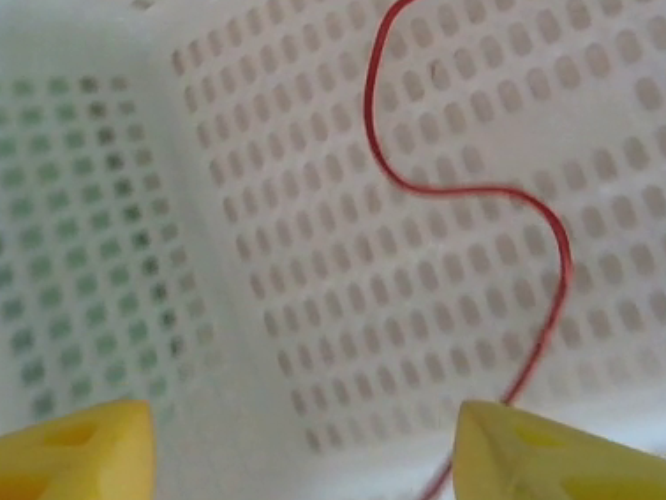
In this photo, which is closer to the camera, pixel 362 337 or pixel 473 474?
pixel 473 474

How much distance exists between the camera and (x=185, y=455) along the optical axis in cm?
24.2

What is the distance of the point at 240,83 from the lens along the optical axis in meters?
0.259

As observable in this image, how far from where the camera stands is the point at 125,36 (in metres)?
0.255

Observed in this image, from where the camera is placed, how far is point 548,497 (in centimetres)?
7.0

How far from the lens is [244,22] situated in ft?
0.833

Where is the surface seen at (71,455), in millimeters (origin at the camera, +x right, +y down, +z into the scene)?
(-28, 22, 75)

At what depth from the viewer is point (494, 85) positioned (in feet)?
0.744

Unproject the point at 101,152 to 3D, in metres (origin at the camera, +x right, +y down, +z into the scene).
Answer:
(-0.084, -0.036, 0.246)

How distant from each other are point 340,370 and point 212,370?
48mm

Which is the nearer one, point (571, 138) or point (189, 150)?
point (571, 138)

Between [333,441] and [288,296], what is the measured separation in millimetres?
58

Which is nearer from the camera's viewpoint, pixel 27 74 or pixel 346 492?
pixel 27 74

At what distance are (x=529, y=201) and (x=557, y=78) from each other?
4.0 cm

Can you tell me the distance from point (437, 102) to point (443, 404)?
10.5 cm

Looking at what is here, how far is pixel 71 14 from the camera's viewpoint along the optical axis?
230 mm

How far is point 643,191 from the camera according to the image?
0.216m

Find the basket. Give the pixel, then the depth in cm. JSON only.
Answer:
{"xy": [34, 206], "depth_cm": 22.3}
